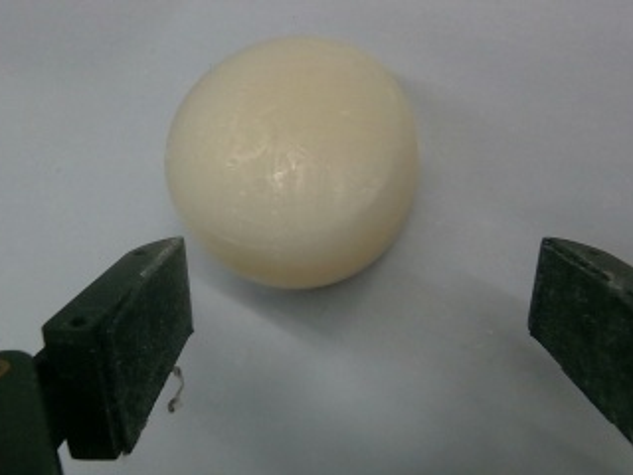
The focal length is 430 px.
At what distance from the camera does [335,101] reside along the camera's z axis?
0.338 feet

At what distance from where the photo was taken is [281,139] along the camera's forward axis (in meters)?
0.103

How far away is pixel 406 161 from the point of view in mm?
101

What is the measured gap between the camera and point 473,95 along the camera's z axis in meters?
0.133

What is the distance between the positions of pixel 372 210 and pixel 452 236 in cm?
3.5

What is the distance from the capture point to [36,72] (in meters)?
0.178

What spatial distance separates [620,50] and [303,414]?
14.2cm

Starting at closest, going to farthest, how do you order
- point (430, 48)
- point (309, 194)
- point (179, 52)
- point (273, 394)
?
1. point (309, 194)
2. point (273, 394)
3. point (430, 48)
4. point (179, 52)

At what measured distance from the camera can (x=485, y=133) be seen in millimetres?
128

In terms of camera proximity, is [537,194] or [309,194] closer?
[309,194]

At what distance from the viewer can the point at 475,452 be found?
10.4 cm

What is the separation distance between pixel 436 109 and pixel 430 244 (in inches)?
1.74

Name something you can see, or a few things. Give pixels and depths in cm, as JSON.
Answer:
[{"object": "soap", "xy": [293, 161], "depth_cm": 10.1}]

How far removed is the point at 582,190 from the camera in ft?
0.385

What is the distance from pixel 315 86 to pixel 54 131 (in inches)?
4.60

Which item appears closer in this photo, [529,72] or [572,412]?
[572,412]

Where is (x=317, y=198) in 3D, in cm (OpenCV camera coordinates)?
(0.0, -0.9, 9.8)

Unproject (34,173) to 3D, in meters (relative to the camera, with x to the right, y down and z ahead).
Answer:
(-0.105, -0.024, 0.161)
